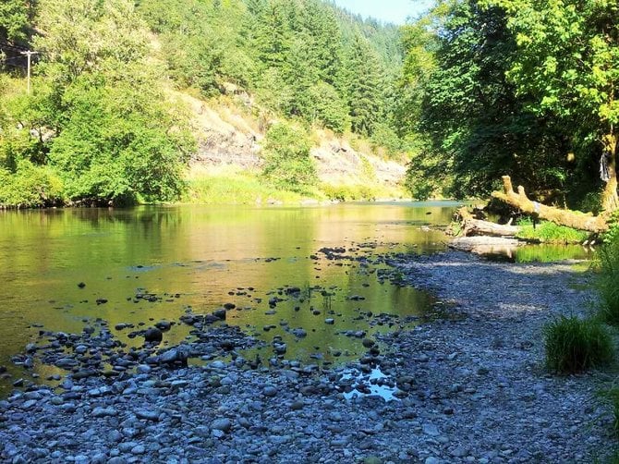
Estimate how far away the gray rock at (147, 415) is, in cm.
615.2
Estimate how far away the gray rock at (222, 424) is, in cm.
594.3
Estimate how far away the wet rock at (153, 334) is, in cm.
941.4
